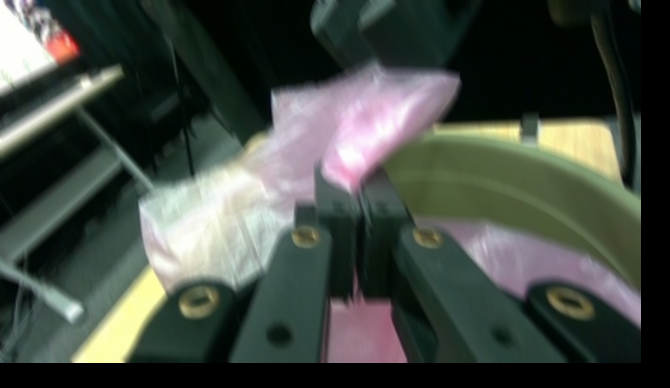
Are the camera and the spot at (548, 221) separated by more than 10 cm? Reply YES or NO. YES
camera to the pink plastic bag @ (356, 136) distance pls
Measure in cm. 10.4
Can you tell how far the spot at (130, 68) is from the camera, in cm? 207.9
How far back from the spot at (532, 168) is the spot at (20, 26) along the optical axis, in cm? 138.6
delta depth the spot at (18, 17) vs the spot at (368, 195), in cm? 145.5
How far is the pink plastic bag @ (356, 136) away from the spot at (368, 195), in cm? 2.3
